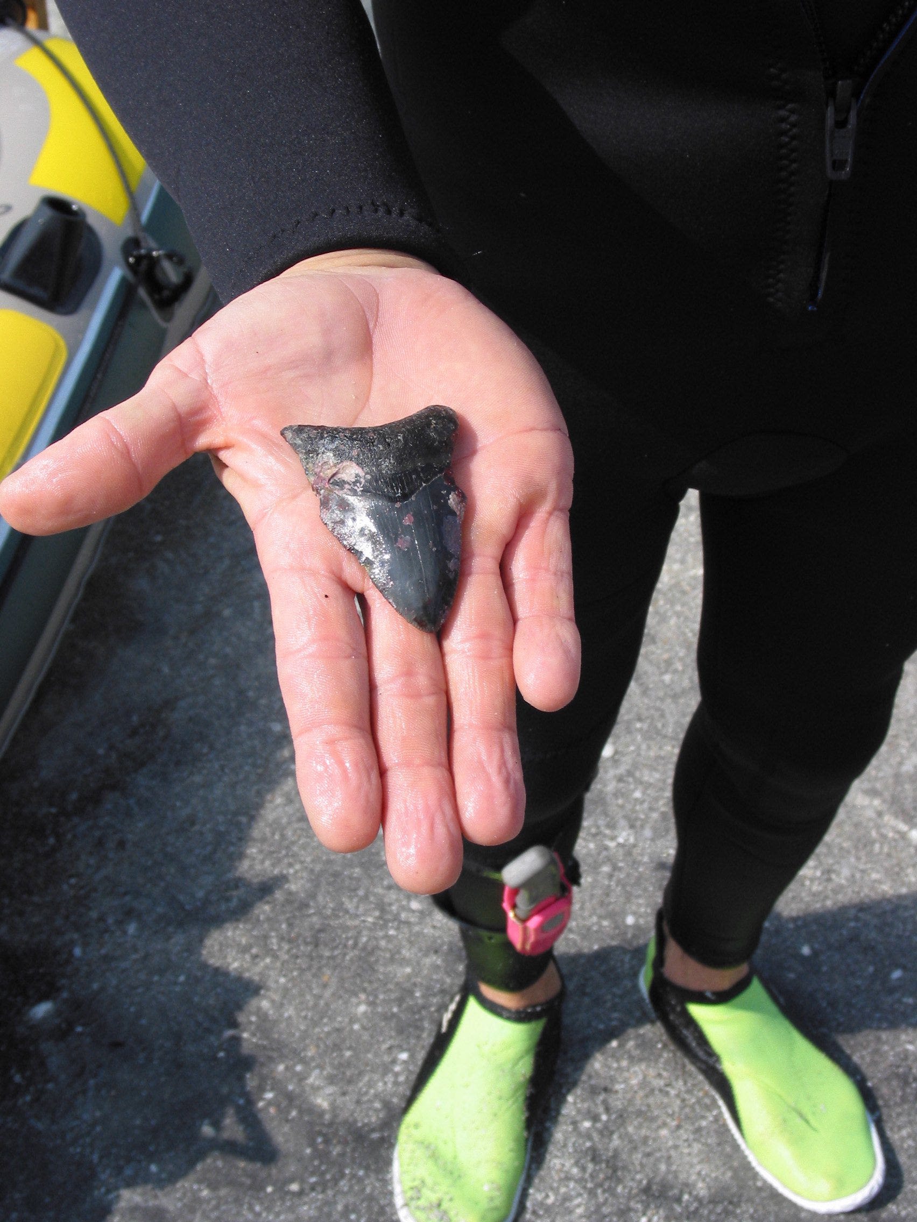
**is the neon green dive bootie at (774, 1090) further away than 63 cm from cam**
yes

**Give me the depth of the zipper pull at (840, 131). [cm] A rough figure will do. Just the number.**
58

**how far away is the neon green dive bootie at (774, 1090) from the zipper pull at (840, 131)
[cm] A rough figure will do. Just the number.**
62

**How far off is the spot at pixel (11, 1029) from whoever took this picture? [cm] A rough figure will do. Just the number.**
99

